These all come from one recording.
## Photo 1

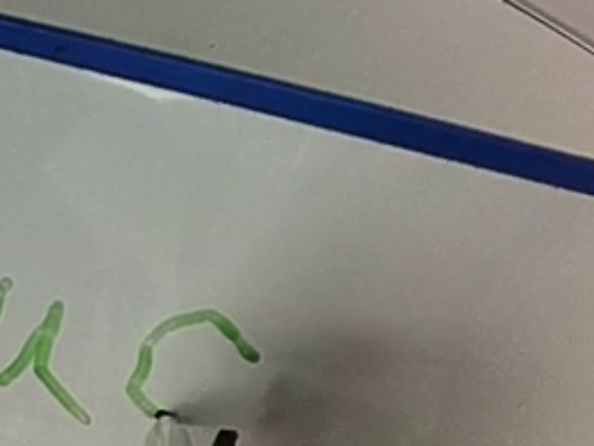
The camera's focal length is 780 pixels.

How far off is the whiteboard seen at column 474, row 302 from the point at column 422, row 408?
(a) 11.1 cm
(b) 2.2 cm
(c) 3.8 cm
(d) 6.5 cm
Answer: b
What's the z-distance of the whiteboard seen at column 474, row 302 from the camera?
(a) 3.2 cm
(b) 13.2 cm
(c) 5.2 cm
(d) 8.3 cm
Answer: b
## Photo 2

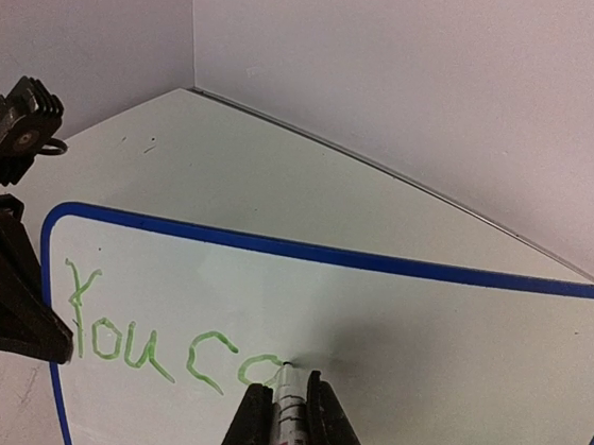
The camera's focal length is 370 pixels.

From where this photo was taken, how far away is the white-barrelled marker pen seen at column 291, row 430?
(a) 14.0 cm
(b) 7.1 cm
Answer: b
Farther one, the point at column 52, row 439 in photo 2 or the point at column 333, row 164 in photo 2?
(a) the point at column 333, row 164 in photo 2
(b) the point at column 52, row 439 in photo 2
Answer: a
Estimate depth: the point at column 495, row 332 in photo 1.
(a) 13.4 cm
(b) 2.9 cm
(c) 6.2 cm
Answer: a
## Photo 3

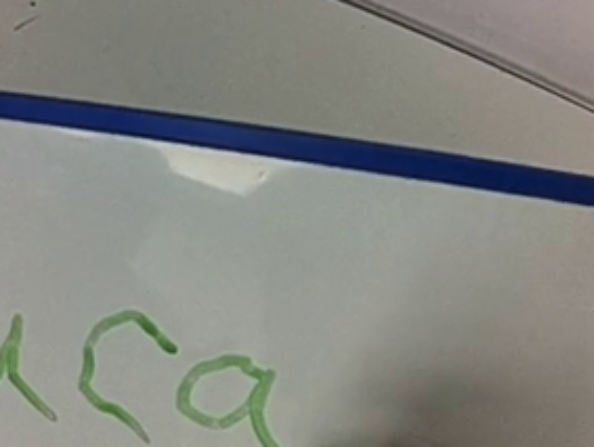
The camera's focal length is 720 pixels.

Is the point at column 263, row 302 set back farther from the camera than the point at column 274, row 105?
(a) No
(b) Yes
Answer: a
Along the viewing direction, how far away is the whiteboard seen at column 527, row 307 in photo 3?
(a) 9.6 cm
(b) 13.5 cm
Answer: b
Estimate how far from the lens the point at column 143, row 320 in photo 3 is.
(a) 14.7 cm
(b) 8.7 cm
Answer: a
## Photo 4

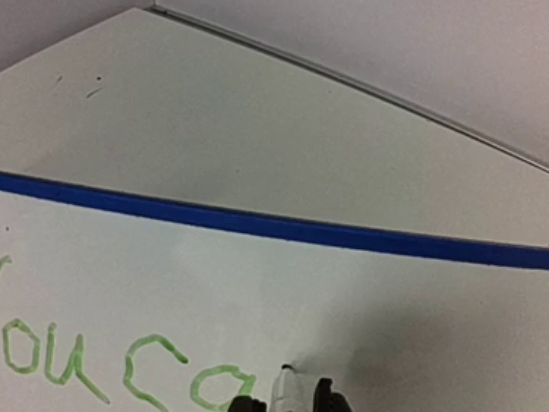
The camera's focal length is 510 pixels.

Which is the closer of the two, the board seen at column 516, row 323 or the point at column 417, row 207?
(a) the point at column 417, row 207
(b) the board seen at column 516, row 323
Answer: b
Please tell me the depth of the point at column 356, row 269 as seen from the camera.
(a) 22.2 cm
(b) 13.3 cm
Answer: b
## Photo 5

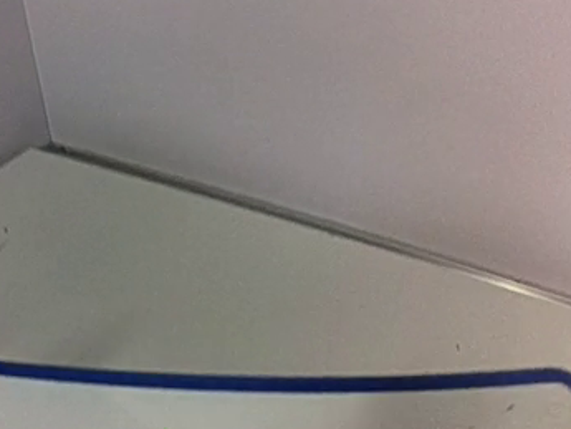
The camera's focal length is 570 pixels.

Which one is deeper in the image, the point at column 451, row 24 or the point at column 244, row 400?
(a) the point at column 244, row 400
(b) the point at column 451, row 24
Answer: b
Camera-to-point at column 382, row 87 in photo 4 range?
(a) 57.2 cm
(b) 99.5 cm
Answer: a
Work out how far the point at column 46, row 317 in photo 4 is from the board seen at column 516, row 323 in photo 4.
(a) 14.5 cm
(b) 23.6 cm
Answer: a
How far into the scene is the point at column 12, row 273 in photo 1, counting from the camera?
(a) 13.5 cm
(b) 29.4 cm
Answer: a
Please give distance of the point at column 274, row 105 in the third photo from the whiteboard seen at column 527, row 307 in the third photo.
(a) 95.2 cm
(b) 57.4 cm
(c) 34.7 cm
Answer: c
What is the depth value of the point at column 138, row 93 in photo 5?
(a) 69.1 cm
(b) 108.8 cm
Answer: a
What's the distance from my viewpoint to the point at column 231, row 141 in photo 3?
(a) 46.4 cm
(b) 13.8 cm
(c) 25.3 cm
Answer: b
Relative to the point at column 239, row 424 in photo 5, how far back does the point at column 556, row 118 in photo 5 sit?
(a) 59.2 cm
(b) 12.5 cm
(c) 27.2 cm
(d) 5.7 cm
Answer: c
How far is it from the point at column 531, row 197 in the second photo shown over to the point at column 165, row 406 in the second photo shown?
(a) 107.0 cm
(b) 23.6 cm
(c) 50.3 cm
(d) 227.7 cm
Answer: c
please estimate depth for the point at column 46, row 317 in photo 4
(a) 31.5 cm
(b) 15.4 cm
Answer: b
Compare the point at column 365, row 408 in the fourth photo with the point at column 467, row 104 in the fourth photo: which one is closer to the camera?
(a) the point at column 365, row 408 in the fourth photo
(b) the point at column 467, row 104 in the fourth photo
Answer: a
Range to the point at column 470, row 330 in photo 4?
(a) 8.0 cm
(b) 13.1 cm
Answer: b
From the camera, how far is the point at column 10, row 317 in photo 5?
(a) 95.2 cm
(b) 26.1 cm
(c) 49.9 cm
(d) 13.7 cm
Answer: c
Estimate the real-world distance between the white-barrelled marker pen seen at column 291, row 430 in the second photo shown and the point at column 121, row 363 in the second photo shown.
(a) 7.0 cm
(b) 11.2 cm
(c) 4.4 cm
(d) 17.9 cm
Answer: b
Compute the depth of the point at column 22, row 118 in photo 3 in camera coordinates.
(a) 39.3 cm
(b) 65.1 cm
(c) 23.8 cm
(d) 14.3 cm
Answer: d
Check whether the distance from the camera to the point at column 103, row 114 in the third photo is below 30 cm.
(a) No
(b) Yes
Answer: b
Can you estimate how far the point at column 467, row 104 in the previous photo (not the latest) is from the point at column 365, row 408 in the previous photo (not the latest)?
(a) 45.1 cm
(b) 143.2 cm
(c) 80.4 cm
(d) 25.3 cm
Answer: a
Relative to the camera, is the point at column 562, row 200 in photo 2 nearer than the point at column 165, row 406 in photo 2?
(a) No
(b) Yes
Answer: a
